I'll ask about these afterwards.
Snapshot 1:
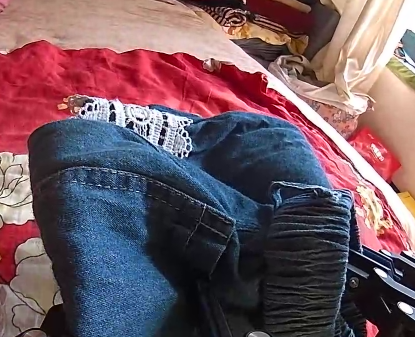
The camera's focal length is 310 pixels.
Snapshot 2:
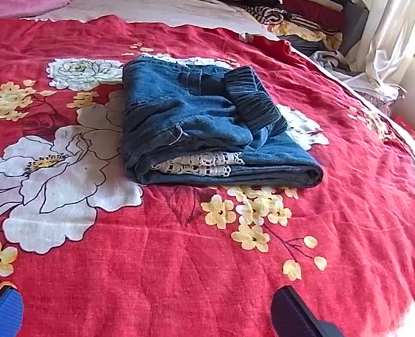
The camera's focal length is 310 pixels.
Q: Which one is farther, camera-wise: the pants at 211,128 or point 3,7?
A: Point 3,7
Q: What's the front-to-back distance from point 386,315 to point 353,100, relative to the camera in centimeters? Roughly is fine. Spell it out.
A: Thirty-seven centimetres
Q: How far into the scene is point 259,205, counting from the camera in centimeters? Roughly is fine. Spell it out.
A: Twenty-five centimetres
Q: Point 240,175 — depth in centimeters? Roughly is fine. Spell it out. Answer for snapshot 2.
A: Twenty-six centimetres
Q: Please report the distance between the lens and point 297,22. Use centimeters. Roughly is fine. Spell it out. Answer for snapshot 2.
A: One hundred seventy-one centimetres
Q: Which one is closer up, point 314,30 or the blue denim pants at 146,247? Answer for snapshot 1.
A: The blue denim pants at 146,247
